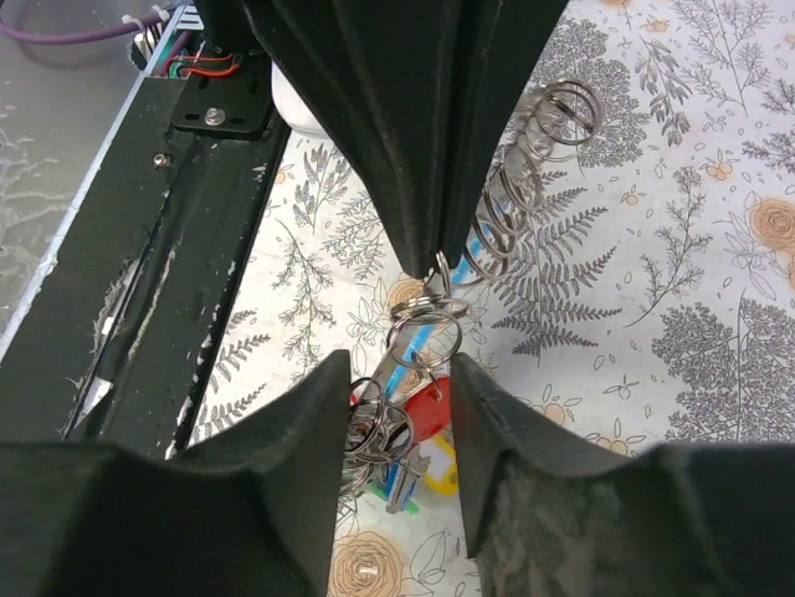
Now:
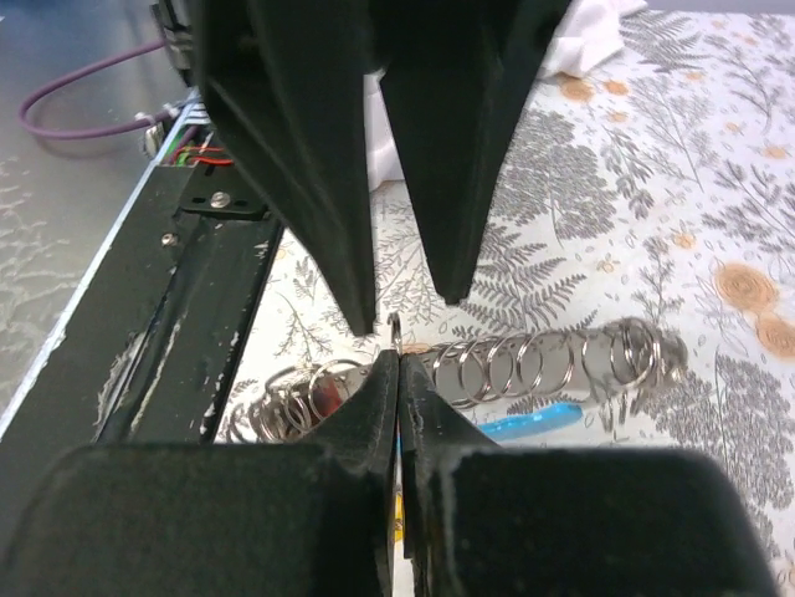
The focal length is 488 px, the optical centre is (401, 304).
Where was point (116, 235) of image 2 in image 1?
[105, 154]
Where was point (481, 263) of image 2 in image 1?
[494, 192]
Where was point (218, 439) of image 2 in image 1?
[215, 371]
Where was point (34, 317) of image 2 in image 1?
[25, 241]
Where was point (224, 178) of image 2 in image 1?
[219, 92]
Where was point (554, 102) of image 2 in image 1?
[587, 8]
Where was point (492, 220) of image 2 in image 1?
[509, 145]
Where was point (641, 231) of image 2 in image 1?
[673, 160]
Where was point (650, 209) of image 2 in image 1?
[685, 135]
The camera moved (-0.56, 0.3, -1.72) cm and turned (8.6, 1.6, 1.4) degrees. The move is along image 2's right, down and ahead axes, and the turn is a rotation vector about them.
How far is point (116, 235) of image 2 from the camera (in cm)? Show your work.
Match in image 1: (105, 154)
Lens distortion: small
With the camera's turn undone = (105, 154) rotated by (-8.6, -1.6, -1.4) degrees = (94, 237)
Shift in x = 94 - 116 = -22 px
Pixels from centre = 94 - 401 = -307 px
Depth = (focal length * move right - pixels from centre * move ahead) / shift = (488 * (-0.56) - (-307) * (-1.72)) / (-22) = (-273.28 - 528.04) / (-22) = -801.32 / (-22) = 36.4 cm
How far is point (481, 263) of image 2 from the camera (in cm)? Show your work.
Match in image 1: (494, 192)
Lens distortion: small
With the camera's turn undone = (494, 192) rotated by (-8.6, -1.6, -1.4) degrees = (476, 265)
Shift in x = 476 - 481 = -5 px, too small to triangulate
Depth by eye ≈ 35.1 cm
